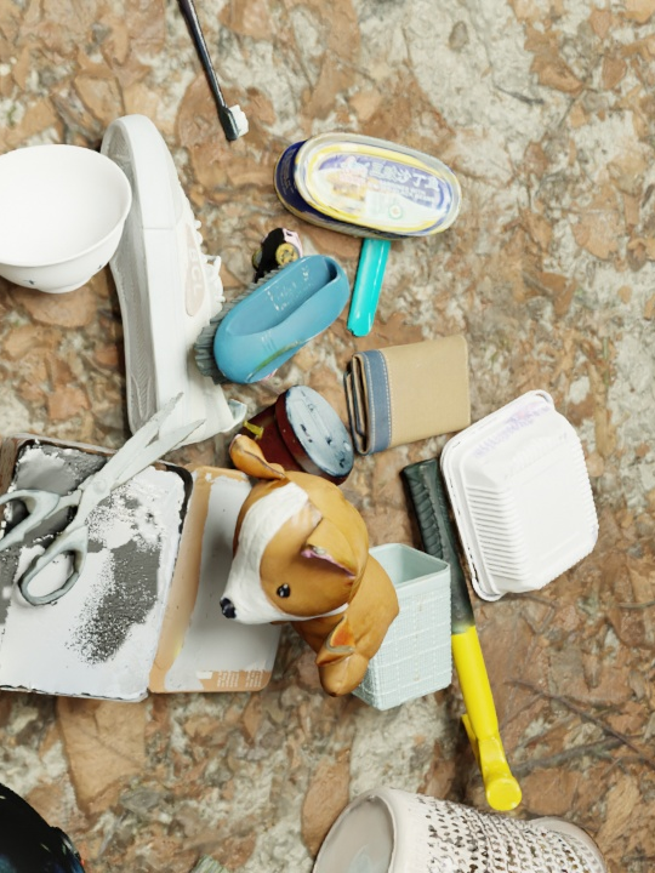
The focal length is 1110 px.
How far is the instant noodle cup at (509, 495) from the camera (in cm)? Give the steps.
Edges: (498, 408), (542, 588)
True size across the line of sight ≈ 16.8 cm
Apparent size = √((542 - 498)² + (588 - 408)²) = 185 px
Distance from the camera = focal length · true size / apparent size = 1110 · 16.8 / 185 = 100.8 cm
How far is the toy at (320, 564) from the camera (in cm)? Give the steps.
Edges: (240, 434), (347, 694)
True size across the line of sight ≈ 20.0 cm
Apparent size = √((347 - 240)² + (694 - 434)²) = 281 px
Distance from the camera = focal length · true size / apparent size = 1110 · 20.0 / 281 = 79.0 cm
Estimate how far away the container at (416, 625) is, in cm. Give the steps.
Edges: (404, 543), (383, 710)
True size across the line of sight ≈ 14.2 cm
Apparent size = √((404 - 383)² + (710 - 543)²) = 168 px
Distance from the camera = focal length · true size / apparent size = 1110 · 14.2 / 168 = 93.8 cm
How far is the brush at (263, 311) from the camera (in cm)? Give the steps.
Edges: (204, 375), (338, 263)
True size across the line of sight ≈ 12.4 cm
Apparent size = √((338 - 204)² + (375 - 263)²) = 175 px
Distance from the camera = focal length · true size / apparent size = 1110 · 12.4 / 175 = 78.7 cm
